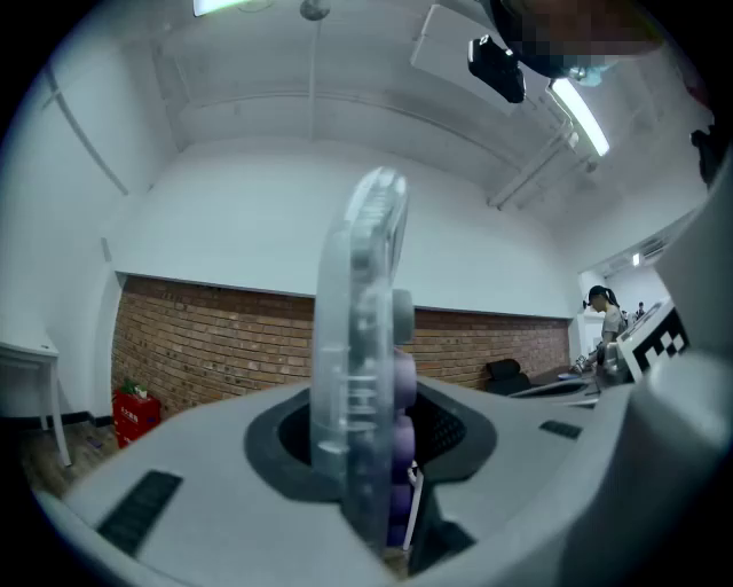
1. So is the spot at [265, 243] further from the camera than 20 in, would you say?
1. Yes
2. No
1
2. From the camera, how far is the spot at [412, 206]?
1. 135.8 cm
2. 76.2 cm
1
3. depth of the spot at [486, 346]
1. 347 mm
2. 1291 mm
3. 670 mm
2
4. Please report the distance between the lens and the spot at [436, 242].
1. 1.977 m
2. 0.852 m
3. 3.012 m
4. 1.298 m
4
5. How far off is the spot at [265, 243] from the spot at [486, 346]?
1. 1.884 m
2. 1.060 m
1
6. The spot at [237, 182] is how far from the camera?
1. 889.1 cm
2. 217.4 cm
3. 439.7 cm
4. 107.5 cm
4
